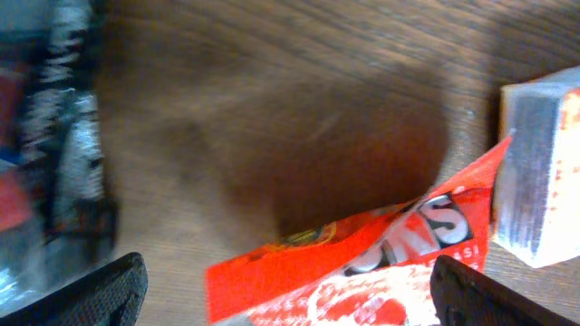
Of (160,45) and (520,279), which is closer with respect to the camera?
(160,45)

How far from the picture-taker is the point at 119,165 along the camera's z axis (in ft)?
0.366

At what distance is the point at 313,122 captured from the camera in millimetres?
118

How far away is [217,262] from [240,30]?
0.096m

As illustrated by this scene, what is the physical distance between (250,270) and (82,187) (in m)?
0.067

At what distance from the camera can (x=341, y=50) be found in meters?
0.111

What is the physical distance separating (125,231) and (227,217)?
41 millimetres

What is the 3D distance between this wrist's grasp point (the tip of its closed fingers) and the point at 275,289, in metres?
0.013

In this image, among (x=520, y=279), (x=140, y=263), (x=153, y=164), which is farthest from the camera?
(x=520, y=279)

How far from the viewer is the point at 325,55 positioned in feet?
0.364

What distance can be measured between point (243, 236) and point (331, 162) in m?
0.050

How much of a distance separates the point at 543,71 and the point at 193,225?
164 mm

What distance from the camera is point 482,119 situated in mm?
129

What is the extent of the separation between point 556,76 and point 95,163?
0.186 meters

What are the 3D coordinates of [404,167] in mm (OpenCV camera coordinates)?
(52, 3, 130)

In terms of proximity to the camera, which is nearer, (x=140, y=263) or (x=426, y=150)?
(x=140, y=263)

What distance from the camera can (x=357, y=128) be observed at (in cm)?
12.1

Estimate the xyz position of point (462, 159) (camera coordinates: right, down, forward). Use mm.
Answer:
(80, -1, 133)

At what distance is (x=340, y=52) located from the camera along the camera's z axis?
0.366 ft

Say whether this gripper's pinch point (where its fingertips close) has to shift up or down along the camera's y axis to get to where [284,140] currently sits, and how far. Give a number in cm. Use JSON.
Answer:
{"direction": "up", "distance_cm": 4.3}

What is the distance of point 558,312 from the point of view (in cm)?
17.5

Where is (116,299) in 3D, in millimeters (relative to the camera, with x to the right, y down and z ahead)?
(-46, 37, 79)

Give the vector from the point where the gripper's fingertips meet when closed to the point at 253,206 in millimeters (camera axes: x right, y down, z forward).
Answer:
(-14, -16, 30)

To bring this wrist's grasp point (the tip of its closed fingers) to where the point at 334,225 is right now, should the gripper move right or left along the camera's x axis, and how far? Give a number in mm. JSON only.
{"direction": "right", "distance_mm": 21}

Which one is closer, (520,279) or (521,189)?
(521,189)

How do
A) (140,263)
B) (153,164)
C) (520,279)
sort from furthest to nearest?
(520,279) > (153,164) > (140,263)

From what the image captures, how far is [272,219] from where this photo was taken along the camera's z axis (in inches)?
5.04
